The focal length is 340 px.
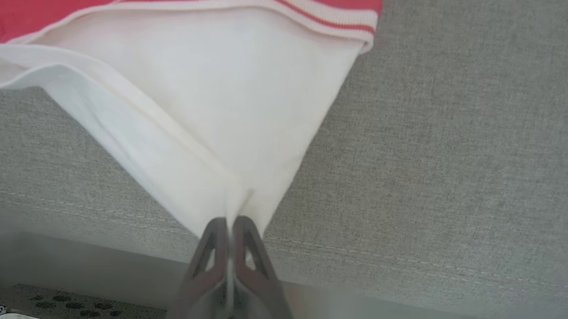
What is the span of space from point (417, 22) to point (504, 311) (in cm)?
15.6

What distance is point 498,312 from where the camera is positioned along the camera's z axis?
7.18 inches

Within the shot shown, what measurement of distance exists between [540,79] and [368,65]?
0.275ft

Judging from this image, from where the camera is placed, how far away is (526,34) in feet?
0.61

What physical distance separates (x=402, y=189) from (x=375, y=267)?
42mm

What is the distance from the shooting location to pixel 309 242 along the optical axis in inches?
6.89

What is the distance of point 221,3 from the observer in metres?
0.15

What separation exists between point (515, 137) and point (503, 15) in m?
0.06

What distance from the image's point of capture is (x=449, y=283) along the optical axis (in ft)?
0.59

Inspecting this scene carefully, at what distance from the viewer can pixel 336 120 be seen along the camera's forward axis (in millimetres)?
179

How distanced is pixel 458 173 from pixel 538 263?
0.07m

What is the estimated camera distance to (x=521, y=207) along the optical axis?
0.595 ft

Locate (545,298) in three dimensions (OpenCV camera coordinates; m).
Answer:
(0.139, 0.074, 0.182)

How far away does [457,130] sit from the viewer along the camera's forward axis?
181 mm

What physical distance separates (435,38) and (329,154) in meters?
0.07

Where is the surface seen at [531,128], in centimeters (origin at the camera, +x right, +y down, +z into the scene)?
(12.1, -1.4, 18.3)

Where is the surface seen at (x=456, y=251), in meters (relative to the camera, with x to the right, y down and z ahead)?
(0.089, 0.048, 0.180)

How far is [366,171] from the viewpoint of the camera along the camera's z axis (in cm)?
17.9
